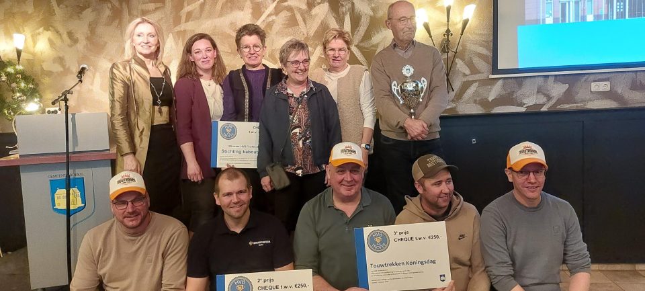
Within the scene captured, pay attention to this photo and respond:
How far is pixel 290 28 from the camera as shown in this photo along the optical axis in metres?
4.17

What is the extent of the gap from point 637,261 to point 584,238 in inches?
17.6

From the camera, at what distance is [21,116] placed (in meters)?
3.09

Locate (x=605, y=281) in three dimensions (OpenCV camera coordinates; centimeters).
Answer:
(216, 104, 363)

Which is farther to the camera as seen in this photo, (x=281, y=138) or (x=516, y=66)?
(x=516, y=66)

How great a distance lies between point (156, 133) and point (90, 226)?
832 mm

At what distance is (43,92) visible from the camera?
4.27 metres

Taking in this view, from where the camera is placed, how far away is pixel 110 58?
425 cm

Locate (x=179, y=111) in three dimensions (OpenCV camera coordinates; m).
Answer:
(-0.87, -0.21, 2.90)

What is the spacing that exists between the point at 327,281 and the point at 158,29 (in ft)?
6.16

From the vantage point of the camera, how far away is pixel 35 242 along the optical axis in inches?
123

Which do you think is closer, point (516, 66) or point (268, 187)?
point (268, 187)

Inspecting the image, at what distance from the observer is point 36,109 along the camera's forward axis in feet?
13.6

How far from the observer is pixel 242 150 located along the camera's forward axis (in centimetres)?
285

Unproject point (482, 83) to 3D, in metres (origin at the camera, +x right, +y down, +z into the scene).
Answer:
(1.37, -0.53, 4.07)

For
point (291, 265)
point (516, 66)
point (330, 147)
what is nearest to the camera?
point (291, 265)

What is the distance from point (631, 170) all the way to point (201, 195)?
3.40 meters

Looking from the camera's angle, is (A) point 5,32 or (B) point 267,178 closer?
(B) point 267,178

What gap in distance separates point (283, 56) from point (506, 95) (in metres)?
2.22

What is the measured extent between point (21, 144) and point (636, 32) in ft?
15.3

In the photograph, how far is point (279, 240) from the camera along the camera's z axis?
2355mm

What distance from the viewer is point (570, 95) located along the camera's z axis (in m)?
3.99

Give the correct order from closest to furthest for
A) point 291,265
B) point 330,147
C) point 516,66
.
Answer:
1. point 291,265
2. point 330,147
3. point 516,66
